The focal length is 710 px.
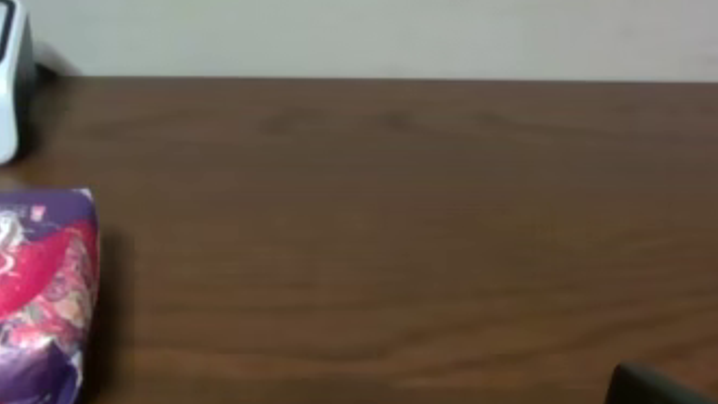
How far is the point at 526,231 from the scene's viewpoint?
0.435 metres

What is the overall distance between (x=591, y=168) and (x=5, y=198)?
37.5 cm

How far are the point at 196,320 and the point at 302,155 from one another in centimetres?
17.9

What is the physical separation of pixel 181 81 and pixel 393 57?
0.593 ft

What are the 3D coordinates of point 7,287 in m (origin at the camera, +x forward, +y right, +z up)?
(0.262, -0.140, -0.035)

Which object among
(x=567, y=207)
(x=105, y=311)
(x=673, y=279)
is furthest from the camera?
(x=567, y=207)

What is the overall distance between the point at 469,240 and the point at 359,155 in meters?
0.112

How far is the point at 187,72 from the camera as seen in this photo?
59.0cm

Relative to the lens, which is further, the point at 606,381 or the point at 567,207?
the point at 567,207

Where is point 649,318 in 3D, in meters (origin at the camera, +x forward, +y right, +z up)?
(0.381, 0.141, -0.057)

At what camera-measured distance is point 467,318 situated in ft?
1.202

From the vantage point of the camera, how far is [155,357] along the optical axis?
32.1 cm

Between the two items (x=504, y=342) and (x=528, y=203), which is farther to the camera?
(x=528, y=203)

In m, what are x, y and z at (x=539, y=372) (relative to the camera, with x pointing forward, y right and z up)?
(0.340, 0.079, -0.077)

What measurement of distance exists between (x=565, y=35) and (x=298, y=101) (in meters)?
0.229

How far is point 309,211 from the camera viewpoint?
433 mm

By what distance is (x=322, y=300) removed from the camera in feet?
1.201

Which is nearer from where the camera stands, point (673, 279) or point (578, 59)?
point (673, 279)

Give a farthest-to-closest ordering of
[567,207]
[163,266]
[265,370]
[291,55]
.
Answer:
[291,55]
[567,207]
[163,266]
[265,370]

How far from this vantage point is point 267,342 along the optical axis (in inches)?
13.29

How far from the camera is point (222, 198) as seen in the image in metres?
0.436

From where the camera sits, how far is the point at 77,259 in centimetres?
29.0

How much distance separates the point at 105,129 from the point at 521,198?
29.5 cm
